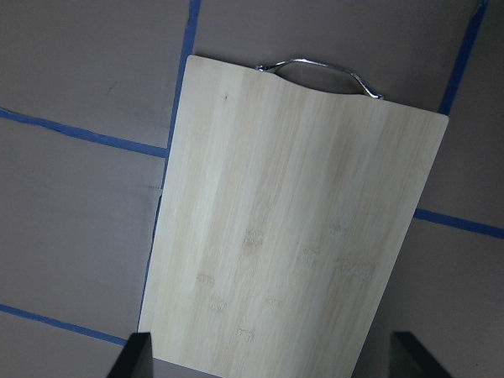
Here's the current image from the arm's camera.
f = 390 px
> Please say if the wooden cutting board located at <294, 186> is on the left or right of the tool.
Pretty sure it's right.
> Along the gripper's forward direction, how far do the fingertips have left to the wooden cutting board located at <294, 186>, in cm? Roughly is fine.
Still 22 centimeters.
